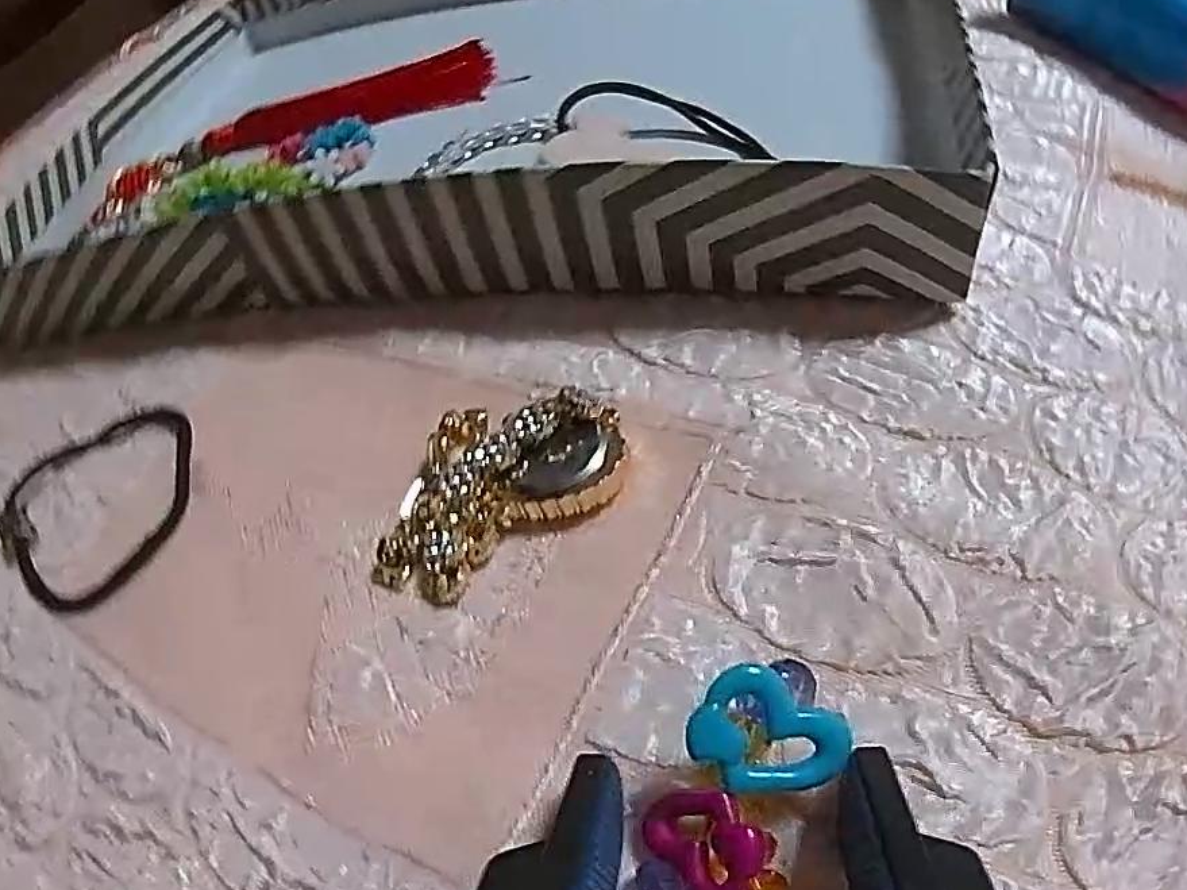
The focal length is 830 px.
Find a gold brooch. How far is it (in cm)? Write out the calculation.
Location: (503, 489)
Endpoints: (373, 558), (610, 408)
Apparent span = √((610 - 373)² + (558 - 408)²) = 280 px
Actual span ≈ 5.4 cm
Distance from the camera = focal length × actual span / apparent span = 830 × 5.4 / 280 = 16.0 cm
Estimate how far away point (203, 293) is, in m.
0.19
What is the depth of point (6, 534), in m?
0.17
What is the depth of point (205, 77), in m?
0.30
